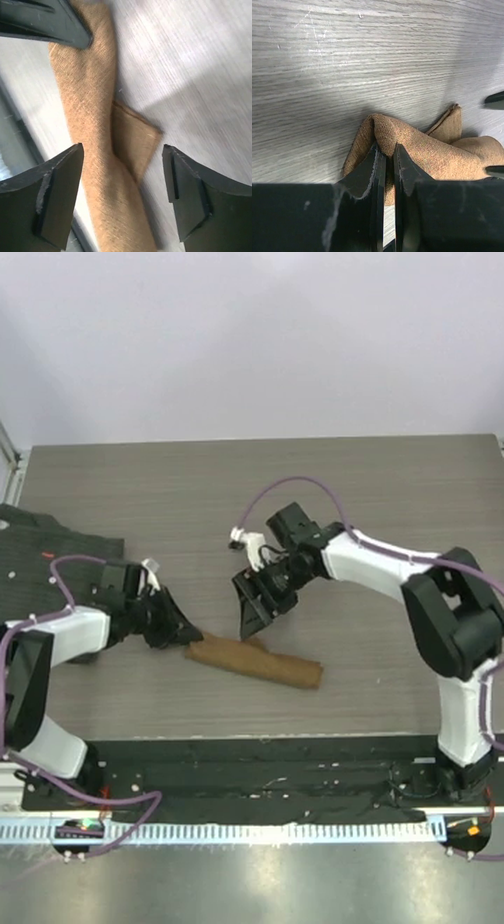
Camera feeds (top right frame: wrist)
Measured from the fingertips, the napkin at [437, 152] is 5.0 centimetres away.
